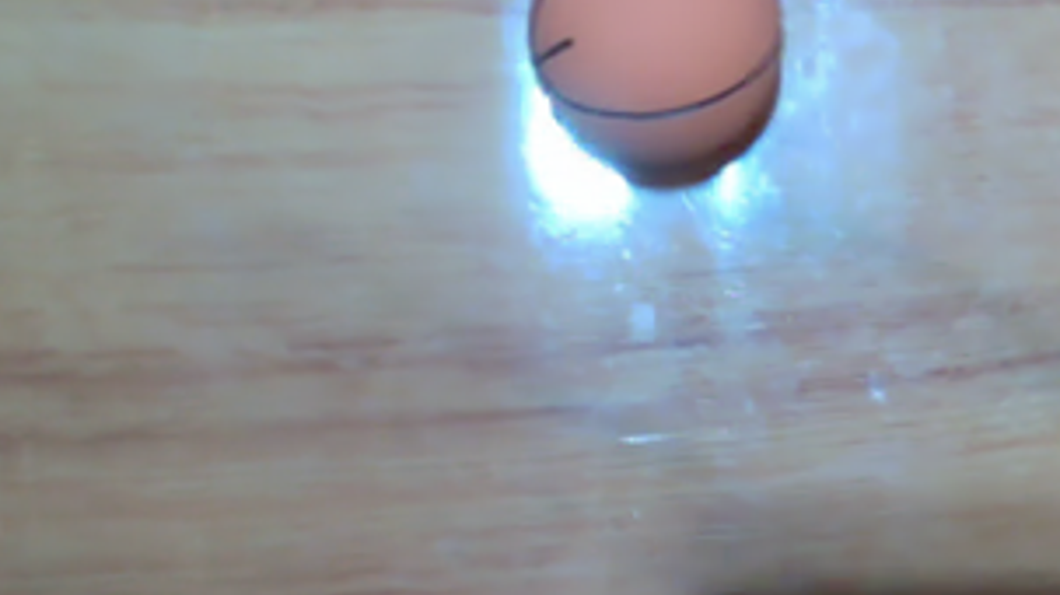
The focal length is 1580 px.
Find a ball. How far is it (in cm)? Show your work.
Position in the image: (655, 19)
Edges: (530, 42), (781, 42)
Size in pixels = 781 − 530 = 251 px
True size ≈ 5.7 cm
Distance = focal length × true size ÷ size in pixels = 1580 × 5.7 ÷ 251 = 35.9 cm
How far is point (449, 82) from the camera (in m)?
0.402
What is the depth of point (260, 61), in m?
0.402
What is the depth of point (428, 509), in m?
0.405
